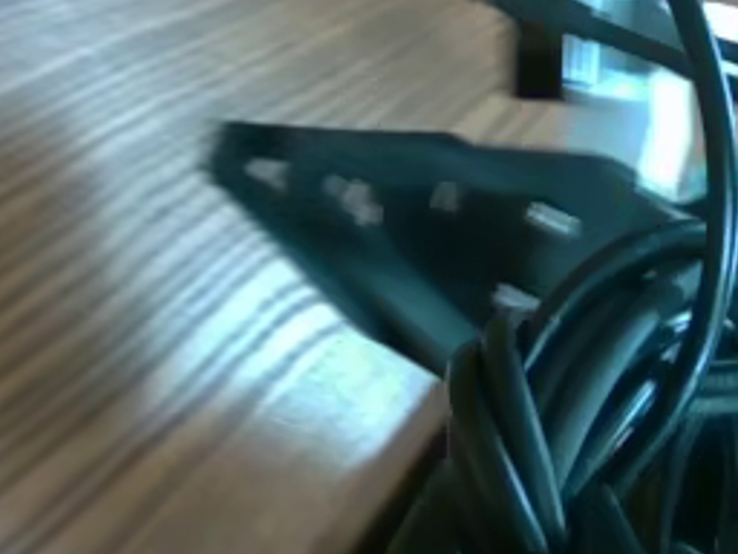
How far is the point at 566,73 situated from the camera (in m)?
0.263

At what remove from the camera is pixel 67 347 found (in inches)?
12.37

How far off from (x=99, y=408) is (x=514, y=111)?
0.979 feet

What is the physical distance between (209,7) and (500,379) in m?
0.296

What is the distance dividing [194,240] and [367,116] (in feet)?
0.375

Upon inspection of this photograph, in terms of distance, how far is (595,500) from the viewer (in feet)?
0.280

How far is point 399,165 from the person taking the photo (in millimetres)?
217

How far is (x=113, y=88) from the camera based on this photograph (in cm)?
32.7

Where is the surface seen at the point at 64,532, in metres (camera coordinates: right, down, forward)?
(-0.091, 0.077, 0.313)

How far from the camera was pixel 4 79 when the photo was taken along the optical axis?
29.9cm

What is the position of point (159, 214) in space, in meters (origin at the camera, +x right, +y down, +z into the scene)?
(-0.071, -0.022, 0.341)

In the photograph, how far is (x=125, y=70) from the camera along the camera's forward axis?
0.331 m

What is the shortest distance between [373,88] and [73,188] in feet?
0.529

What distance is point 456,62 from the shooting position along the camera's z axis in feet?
1.592

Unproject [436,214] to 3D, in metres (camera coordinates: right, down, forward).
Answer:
(0.016, -0.015, 0.218)

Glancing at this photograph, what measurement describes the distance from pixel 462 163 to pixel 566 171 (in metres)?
0.025

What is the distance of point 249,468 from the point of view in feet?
1.215

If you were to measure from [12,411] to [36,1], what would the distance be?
0.412 feet
